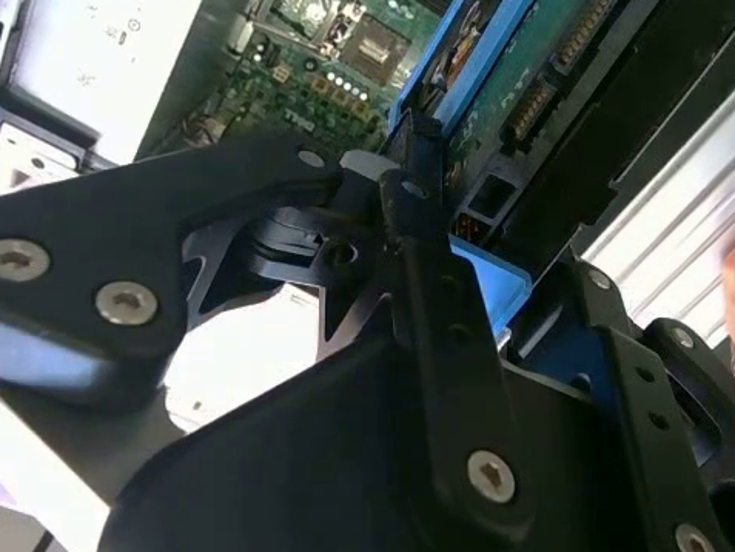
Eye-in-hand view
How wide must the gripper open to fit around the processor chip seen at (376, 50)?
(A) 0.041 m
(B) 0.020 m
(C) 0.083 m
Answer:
(A)
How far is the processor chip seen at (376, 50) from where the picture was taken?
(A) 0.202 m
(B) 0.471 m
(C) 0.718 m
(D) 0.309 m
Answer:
(B)
